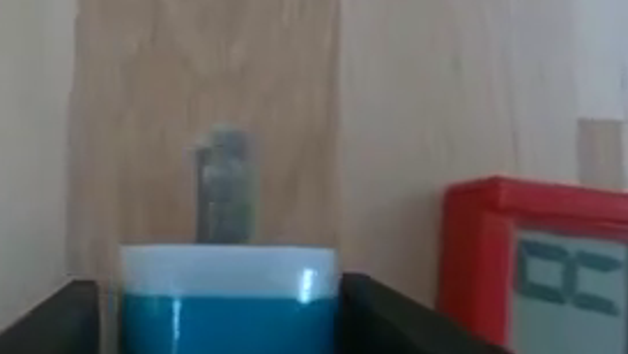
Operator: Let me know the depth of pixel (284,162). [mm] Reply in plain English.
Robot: The estimated depth of pixel (284,162) from the camera is 129 millimetres.
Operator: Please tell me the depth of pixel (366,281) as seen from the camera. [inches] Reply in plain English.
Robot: Pixel (366,281) appears at a camera distance of 4.2 inches.
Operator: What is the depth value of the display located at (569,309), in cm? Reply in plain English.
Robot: Measured from the camera, the display located at (569,309) is 12.7 centimetres away.
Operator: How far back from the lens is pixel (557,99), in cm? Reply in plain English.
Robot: The z-distance from the camera to pixel (557,99) is 14.5 centimetres.
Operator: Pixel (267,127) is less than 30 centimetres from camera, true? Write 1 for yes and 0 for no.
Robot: 1
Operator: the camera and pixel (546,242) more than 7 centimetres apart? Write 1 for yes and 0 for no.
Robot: 1
